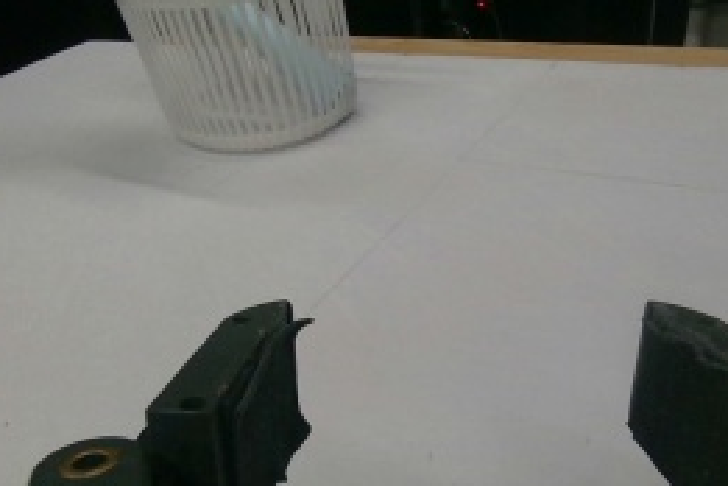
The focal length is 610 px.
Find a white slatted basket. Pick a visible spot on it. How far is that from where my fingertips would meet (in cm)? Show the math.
Where the fingertips would meet: at (465, 364), depth ≈ 11.2 cm
White slatted basket: at (246, 54), depth ≈ 31.2 cm
Ahead = object depth - fingertip depth = 31.2 - 11.2 = 20.0 cm
Right of the fingertips ≈ -9.7 cm
Down from the fingertips ≈ -14.8 cm
Distance = sqrt(ahead^2 + right^2 + down^2) = sqrt(20.0^2 + (-9.7)^2 + (-14.8)^2) = 26.7 cm
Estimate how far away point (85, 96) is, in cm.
48.6
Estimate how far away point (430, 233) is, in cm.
26.7
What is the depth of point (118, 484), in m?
0.065
